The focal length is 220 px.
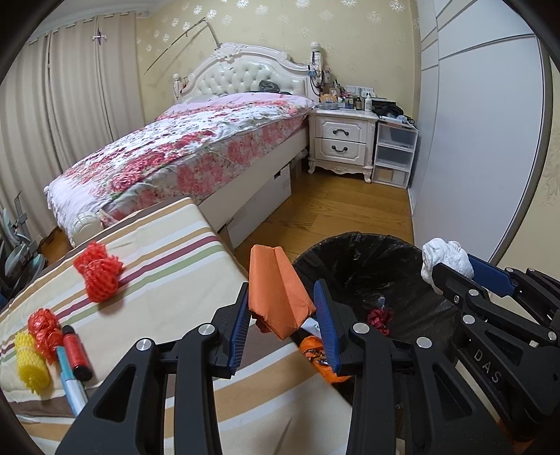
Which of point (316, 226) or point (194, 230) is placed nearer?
point (194, 230)

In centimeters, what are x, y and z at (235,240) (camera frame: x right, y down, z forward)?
(-25.4, 2.9, 113.1)

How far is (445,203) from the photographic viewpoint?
676 mm

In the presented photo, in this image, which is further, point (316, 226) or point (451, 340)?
point (316, 226)

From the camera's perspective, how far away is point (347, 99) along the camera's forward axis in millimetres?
1523

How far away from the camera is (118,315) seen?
0.539 feet

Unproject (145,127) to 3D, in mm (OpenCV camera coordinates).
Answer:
(-1359, -1053, 1593)

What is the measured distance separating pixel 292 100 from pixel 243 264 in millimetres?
1165

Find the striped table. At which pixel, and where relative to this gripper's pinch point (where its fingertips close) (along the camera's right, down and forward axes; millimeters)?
(168,252), offset (-137, -14, 100)

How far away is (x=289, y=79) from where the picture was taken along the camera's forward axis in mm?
1631

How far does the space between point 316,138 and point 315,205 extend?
0.591 m

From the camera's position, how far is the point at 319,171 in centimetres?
182.6

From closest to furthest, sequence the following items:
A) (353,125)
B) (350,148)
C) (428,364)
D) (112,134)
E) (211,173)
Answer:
1. (428,364)
2. (211,173)
3. (353,125)
4. (350,148)
5. (112,134)

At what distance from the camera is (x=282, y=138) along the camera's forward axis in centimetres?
122.0

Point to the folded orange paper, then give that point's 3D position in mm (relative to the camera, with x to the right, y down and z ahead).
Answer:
(277, 291), at (-3, 28, 104)

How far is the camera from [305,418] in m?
0.103

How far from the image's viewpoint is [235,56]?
5.292 feet

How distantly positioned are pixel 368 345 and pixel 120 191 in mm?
631

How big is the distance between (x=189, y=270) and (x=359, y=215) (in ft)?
4.168
